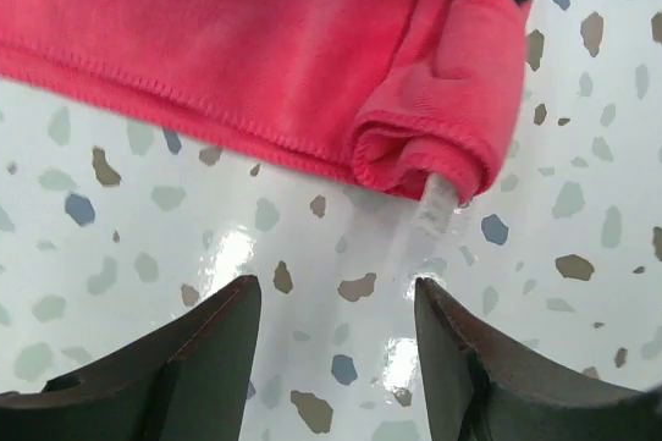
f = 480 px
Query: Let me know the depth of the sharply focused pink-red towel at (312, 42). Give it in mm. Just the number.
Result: 215
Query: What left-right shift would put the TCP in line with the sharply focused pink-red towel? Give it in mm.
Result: left: 14
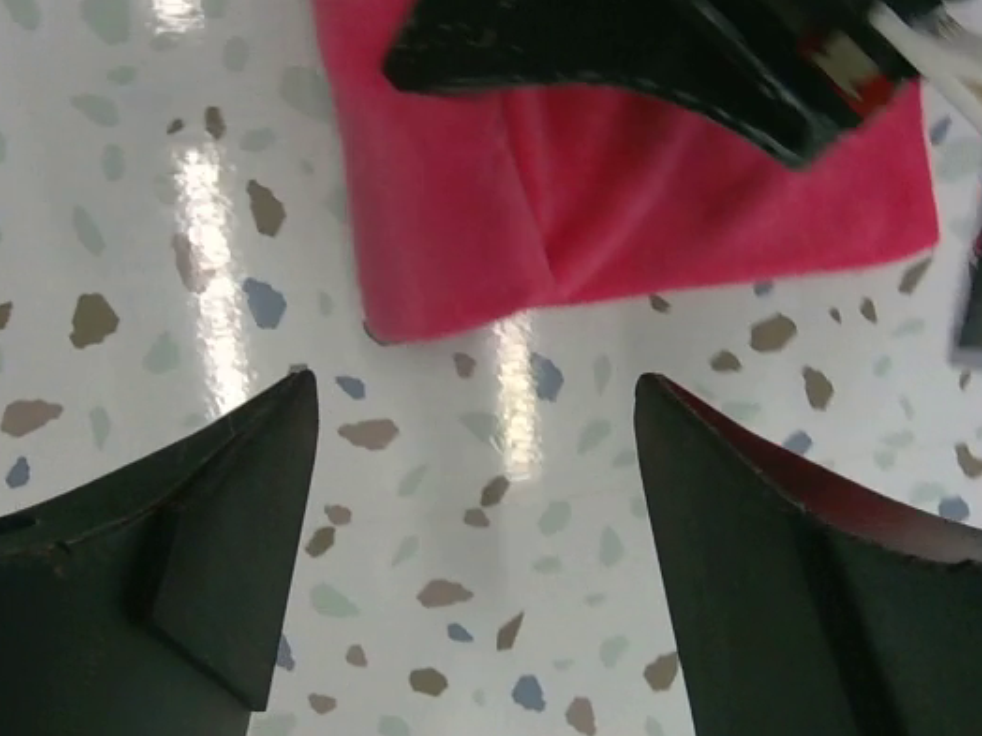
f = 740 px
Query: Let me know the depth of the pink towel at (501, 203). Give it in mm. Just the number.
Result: 218
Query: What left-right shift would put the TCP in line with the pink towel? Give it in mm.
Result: right: 7
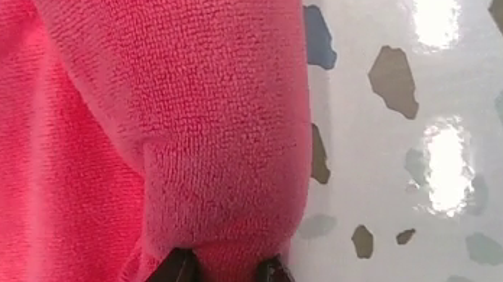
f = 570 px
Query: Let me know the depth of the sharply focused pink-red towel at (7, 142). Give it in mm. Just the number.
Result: 159
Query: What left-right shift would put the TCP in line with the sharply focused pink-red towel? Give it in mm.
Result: left: 63
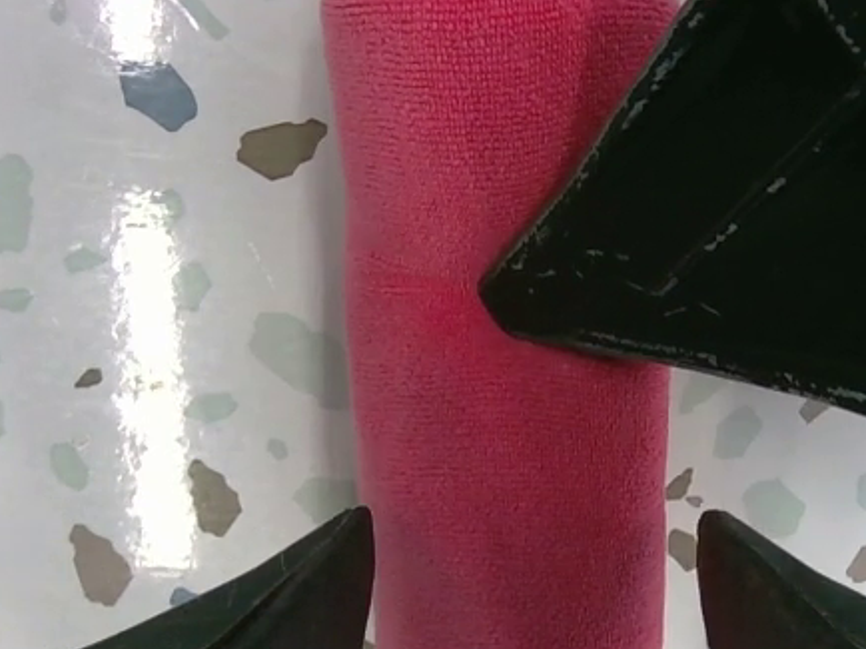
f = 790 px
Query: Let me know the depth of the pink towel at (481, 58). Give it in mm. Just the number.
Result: 123
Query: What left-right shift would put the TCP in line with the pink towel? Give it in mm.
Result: left: 8
